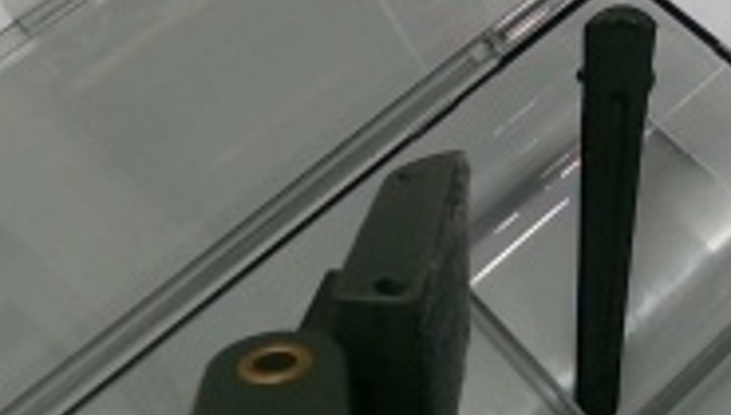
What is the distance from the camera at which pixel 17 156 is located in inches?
9.03

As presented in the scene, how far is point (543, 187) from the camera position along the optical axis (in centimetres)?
18.8

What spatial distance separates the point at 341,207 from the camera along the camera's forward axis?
0.521 feet

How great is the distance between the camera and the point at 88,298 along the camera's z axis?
0.21 m

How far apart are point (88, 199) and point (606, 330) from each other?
127mm

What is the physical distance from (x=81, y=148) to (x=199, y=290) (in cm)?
8.5

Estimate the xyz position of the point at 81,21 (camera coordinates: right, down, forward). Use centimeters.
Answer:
(-7.4, -4.9, 24.2)

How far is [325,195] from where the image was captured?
0.16m

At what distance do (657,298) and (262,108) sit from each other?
105mm

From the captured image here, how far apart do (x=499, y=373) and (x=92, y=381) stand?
75mm

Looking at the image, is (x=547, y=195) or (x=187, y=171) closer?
(x=547, y=195)

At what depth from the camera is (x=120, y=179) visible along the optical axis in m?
0.22

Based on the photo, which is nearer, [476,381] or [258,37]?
[476,381]

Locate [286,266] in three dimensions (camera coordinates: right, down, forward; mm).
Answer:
(-14, 11, 162)

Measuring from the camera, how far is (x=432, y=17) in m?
0.21

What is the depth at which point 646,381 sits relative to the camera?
165mm
